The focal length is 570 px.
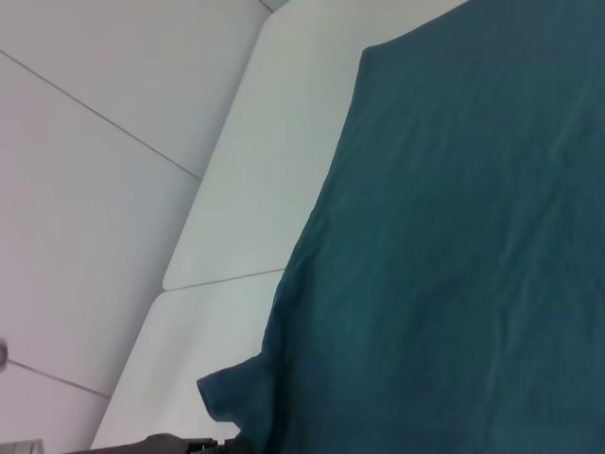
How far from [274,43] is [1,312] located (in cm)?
62.5

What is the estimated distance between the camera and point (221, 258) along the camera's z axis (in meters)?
0.78

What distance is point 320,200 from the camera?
0.65m

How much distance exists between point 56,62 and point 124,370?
1.543 ft

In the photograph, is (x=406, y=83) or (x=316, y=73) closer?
(x=406, y=83)

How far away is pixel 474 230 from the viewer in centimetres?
46.3

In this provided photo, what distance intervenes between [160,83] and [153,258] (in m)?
0.30

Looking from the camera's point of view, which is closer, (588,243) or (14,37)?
(588,243)

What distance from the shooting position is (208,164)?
3.335 feet

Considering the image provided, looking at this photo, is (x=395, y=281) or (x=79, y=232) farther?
(x=79, y=232)

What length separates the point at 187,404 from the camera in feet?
2.17

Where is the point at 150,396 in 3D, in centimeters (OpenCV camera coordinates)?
(-20.1, 21.4, 73.5)

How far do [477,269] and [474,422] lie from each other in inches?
4.57

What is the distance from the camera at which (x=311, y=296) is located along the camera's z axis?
1.900ft

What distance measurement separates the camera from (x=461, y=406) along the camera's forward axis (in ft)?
1.29

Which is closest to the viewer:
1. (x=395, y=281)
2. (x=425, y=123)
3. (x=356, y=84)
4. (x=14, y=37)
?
(x=395, y=281)

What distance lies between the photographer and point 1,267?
788mm

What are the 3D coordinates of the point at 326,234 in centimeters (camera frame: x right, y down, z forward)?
(1.9, 0.5, 61.5)

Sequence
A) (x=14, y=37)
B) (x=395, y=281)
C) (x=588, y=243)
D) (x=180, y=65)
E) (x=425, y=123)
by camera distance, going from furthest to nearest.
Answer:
(x=180, y=65) → (x=14, y=37) → (x=425, y=123) → (x=395, y=281) → (x=588, y=243)

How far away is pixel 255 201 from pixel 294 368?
306mm

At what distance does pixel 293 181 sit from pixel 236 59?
0.45m

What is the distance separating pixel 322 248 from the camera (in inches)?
23.87

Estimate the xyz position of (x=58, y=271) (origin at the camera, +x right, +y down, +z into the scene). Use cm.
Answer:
(-36.1, 6.2, 83.3)
